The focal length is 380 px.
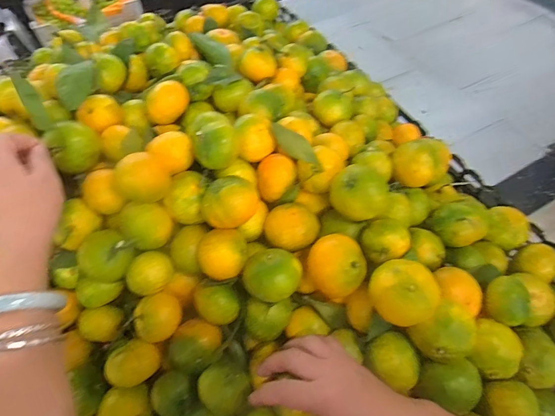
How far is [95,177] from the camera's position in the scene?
409 millimetres

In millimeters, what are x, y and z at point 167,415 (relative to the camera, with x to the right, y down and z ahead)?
(-115, 217, 393)

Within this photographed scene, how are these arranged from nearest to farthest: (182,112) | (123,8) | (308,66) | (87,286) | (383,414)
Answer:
(383,414)
(87,286)
(182,112)
(308,66)
(123,8)

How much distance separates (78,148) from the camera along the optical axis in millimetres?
416

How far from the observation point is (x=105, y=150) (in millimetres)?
437

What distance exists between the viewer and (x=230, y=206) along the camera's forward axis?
14.61 inches

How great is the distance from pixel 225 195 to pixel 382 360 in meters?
0.226

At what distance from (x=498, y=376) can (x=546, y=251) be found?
0.189m

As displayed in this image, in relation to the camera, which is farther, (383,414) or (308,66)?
(308,66)

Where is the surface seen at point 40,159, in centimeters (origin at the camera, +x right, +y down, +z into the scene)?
(-22.9, -4.7, 36.4)

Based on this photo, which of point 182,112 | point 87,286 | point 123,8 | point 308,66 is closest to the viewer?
point 87,286

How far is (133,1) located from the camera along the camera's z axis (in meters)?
2.257

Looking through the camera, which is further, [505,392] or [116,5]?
[116,5]

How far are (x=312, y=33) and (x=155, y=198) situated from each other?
21.35 inches

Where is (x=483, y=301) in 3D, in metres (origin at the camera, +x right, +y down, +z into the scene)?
(0.228, 0.104, 0.417)

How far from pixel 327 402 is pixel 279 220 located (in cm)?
18.4

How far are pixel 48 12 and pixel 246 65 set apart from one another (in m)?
2.404

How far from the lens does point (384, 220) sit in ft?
1.345

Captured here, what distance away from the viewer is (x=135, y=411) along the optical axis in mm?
388

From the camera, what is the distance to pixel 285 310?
1.297 feet

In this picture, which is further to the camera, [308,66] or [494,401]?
[308,66]

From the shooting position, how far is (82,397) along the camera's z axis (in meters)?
0.395

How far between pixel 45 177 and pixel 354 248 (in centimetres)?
30.3
